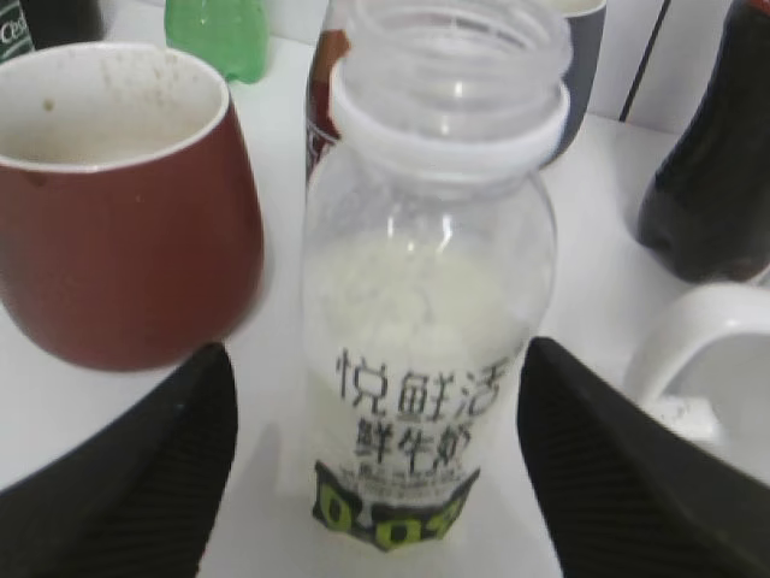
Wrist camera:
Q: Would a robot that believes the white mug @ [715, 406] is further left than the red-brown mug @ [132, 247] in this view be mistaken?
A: yes
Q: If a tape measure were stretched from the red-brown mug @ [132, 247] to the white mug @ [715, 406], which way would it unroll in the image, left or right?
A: right
